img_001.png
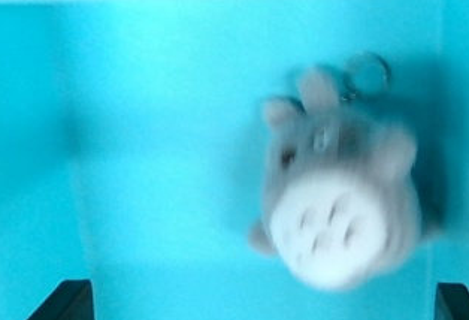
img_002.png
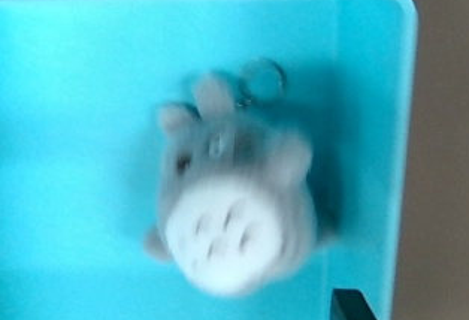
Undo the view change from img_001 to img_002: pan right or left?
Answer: Left.
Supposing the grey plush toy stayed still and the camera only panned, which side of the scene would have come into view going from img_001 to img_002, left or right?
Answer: Right.
